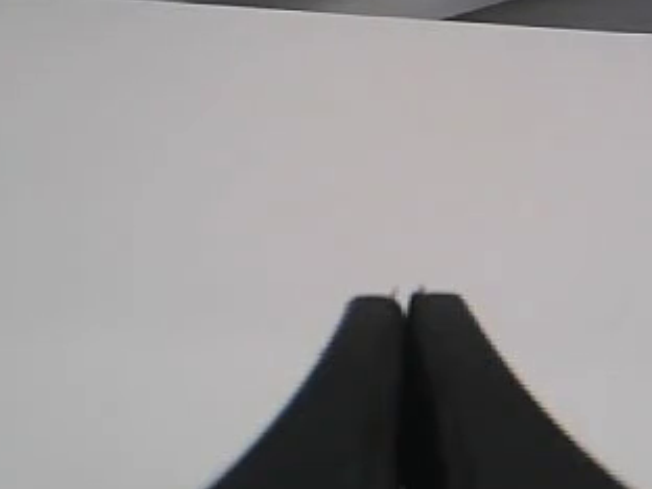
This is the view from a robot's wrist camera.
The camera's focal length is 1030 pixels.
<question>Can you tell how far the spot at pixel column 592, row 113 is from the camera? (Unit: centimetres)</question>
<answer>55.9</answer>
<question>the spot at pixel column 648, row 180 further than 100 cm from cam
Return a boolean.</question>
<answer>false</answer>
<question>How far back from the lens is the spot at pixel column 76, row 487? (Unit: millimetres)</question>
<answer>364</answer>
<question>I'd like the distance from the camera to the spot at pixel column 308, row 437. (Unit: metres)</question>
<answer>0.088</answer>
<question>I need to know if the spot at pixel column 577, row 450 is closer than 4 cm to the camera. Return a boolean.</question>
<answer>false</answer>
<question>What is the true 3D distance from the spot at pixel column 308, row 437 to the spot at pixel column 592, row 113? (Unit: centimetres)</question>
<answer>50.1</answer>
